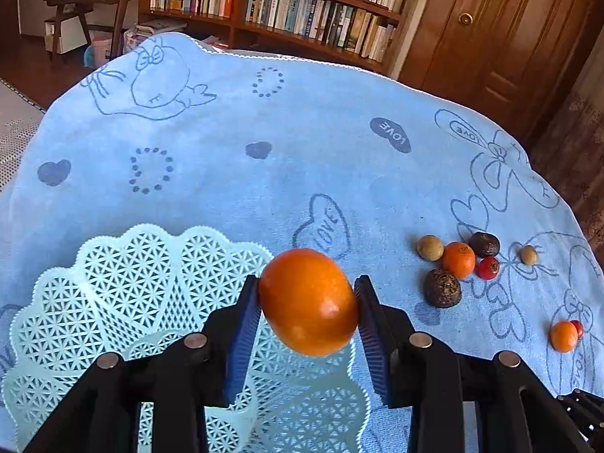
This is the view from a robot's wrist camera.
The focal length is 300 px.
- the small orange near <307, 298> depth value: 103 millimeters.
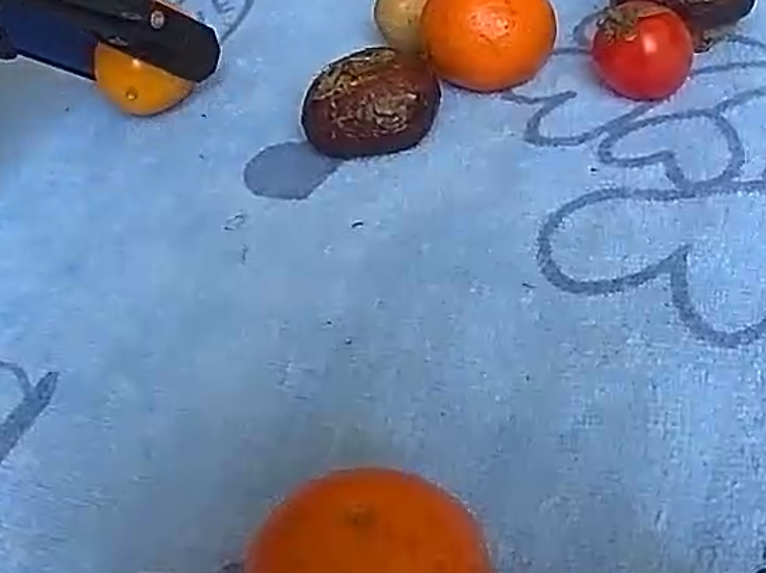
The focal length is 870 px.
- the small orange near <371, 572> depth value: 120 millimeters.
